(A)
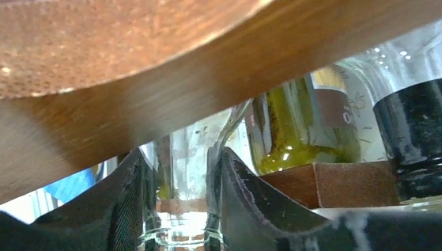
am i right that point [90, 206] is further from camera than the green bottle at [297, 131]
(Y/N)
N

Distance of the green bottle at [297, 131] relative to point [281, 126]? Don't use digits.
one centimetre

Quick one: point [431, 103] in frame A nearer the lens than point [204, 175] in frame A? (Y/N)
Y

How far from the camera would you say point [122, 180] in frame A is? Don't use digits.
ten centimetres

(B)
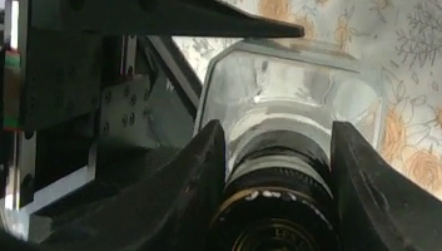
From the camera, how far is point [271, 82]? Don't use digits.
twenty-two centimetres

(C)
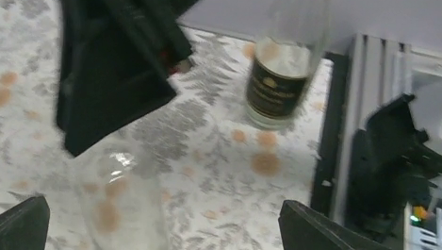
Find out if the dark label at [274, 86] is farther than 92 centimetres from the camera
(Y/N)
N

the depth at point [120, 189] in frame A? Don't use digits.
nine centimetres

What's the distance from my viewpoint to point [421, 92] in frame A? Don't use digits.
ten centimetres

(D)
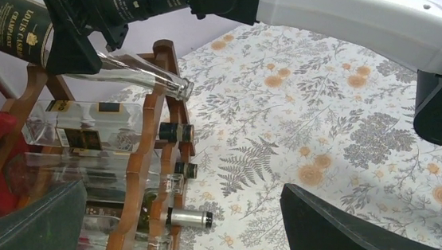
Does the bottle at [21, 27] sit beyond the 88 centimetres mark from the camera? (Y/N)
N

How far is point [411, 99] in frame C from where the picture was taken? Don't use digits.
forty-three centimetres

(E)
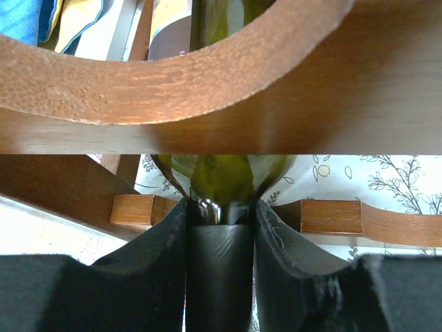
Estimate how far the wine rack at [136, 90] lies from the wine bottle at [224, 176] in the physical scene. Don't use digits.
six centimetres

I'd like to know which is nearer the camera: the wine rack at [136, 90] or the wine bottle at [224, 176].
the wine rack

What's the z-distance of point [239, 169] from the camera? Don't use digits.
eleven centimetres

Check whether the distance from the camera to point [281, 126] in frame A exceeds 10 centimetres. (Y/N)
Y

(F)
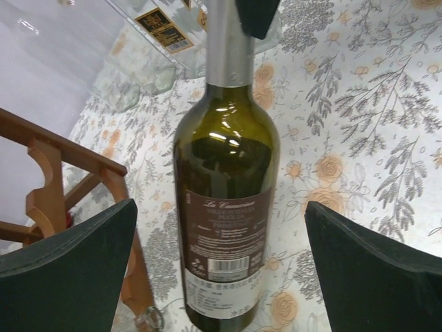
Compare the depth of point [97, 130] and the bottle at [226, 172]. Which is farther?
point [97, 130]

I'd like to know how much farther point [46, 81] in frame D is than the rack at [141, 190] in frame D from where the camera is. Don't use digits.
sixteen centimetres

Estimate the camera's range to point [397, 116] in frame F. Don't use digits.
twenty-nine centimetres

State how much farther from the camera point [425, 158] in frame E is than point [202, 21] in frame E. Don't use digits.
six centimetres

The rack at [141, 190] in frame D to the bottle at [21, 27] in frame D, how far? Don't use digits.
twenty-five centimetres

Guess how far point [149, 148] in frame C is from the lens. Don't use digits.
fifty-five centimetres

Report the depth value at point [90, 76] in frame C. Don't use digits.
twenty-two centimetres

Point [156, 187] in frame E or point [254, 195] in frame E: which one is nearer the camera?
point [254, 195] in frame E

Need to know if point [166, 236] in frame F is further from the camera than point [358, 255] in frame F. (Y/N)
Y

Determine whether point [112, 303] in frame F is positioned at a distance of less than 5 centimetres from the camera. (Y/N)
N

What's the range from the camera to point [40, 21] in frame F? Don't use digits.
forty-three centimetres

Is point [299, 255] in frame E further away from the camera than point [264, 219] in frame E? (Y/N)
N

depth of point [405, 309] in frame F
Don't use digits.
seven centimetres

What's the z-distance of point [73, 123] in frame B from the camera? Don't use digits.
twenty-four centimetres

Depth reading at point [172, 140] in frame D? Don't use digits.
fifty-four centimetres

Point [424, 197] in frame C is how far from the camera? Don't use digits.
forty-five centimetres

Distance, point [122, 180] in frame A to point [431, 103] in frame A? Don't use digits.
nine centimetres

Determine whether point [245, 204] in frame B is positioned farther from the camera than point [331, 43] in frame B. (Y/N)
N

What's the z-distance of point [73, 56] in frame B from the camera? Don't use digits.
twenty-two centimetres

